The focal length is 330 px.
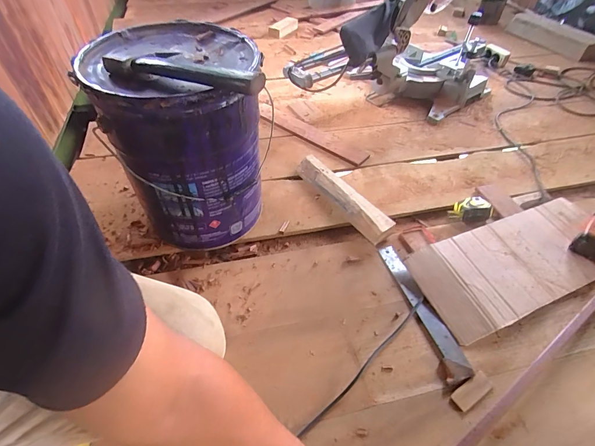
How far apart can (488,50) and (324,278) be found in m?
1.29

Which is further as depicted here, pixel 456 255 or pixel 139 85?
pixel 456 255

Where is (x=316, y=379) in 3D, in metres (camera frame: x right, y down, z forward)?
(0.032, 0.275, 0.584)

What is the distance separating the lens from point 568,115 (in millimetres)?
1177

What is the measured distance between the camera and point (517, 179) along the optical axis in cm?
93.7

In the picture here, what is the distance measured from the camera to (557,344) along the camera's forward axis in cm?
62.9

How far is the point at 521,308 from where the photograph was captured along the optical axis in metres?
0.67

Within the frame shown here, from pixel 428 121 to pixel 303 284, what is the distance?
74.3 centimetres

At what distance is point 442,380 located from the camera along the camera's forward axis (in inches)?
23.00

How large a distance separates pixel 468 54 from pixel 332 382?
1083mm

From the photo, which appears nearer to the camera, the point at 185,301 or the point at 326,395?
the point at 185,301

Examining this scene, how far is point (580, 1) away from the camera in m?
1.58

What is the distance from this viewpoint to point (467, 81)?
1.13 m

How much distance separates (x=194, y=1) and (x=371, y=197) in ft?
5.41

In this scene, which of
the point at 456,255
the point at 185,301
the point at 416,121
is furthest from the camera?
the point at 416,121

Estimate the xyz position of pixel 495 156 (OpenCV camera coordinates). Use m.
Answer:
(0.599, -0.200, 1.010)

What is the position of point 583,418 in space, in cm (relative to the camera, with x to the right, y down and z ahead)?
(47.3, 32.5, 55.4)

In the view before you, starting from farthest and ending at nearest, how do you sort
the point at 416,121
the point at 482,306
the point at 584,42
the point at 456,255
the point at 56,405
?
the point at 584,42
the point at 416,121
the point at 456,255
the point at 482,306
the point at 56,405

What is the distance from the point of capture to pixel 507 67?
137.2cm

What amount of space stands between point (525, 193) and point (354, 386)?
0.70m

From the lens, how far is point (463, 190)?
0.90m

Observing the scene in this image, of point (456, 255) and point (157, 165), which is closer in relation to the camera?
point (157, 165)

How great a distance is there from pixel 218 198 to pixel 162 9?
5.710ft
